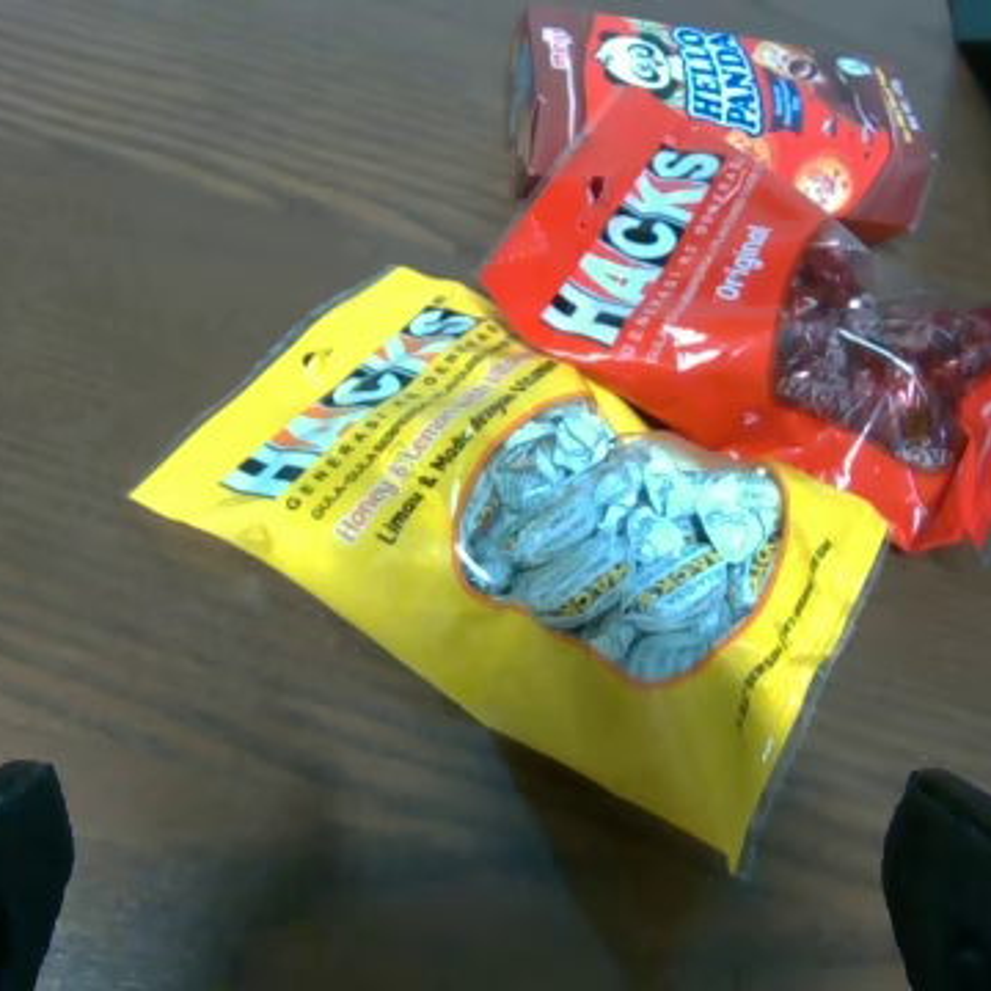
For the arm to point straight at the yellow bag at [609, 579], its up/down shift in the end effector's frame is 2.6 centimetres down.
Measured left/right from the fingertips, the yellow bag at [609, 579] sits 3.0 centimetres to the right.
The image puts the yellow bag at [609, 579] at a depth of 18.9 centimetres.
